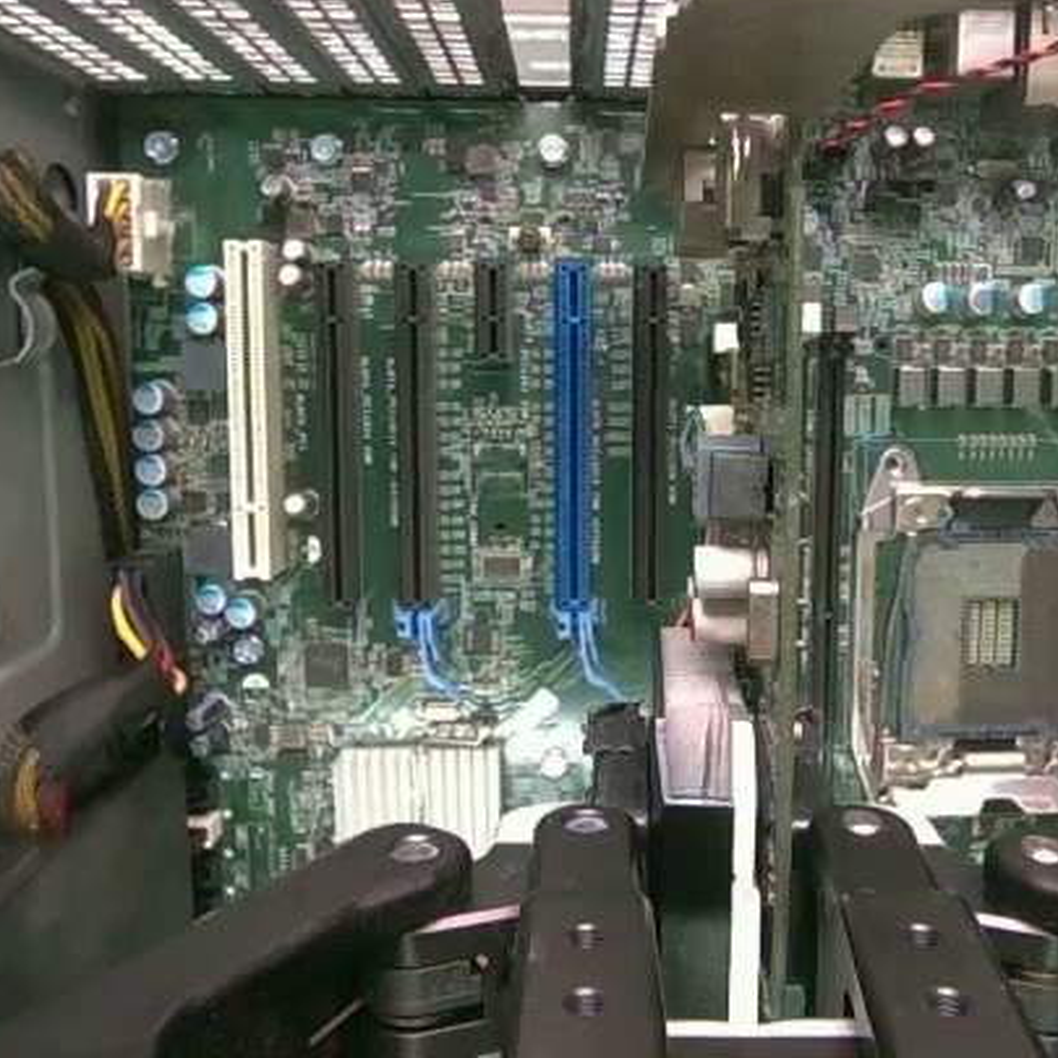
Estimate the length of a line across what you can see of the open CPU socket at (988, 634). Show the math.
Physical span: about 8.0 cm
Endpoints: (987, 768), (991, 486)
Span in the image = sqrt((991 - 987)^2 + (768 - 486)^2) = 282 px
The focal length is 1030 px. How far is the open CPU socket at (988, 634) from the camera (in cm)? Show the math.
Distance = focal length * physical span / span in the image = 1030 * 8.0 / 282 = 29.2 cm
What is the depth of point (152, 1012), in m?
0.075
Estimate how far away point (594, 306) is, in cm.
27.2
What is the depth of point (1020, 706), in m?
0.289
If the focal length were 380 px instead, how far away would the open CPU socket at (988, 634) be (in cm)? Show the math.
Distance = focal length * physical span / span in the image = 380 * 8.0 / 282 = 10.8 cm
